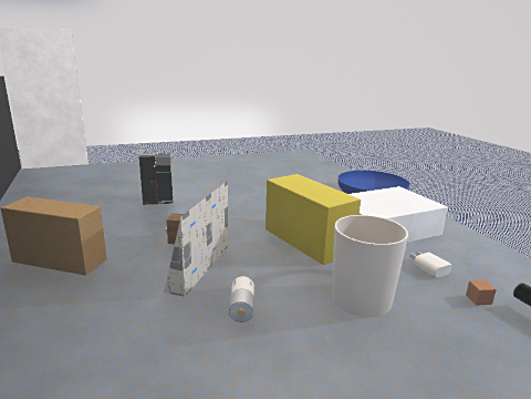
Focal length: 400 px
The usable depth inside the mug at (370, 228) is 3.5 inches.
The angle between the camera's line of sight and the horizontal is 20 degrees.
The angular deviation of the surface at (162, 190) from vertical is 0 degrees.
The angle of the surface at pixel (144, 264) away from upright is 90 degrees.
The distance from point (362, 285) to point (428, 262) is 5.9 inches.
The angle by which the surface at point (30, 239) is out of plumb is 0 degrees.
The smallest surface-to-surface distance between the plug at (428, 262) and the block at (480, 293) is 1.6 inches.
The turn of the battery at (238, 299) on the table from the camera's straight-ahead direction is 1 degree.
